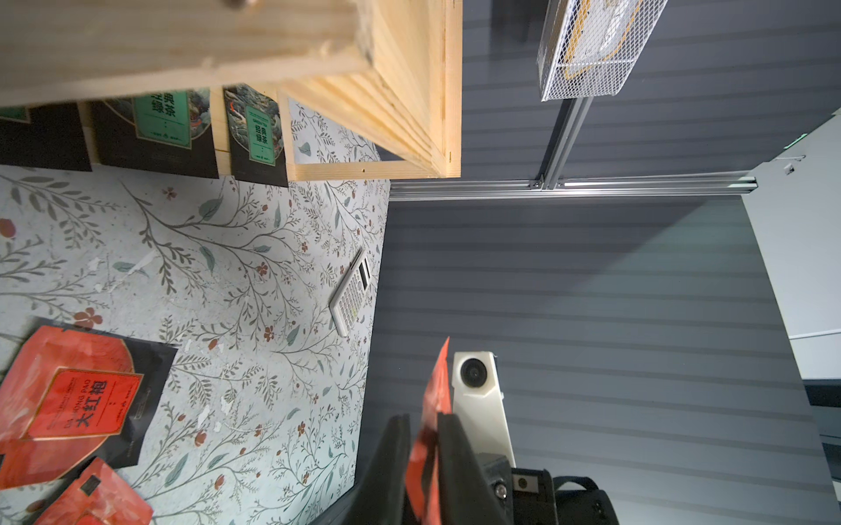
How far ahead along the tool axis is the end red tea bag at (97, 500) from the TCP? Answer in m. 0.045
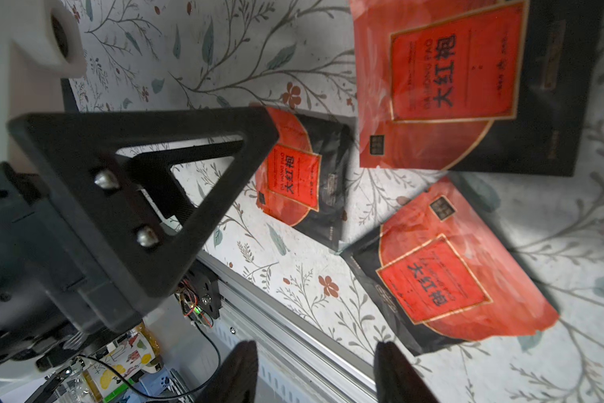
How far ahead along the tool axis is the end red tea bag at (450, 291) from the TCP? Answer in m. 0.047
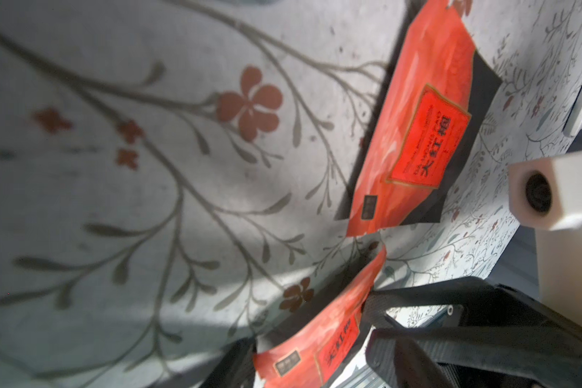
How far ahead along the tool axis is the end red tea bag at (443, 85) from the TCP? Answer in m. 0.046
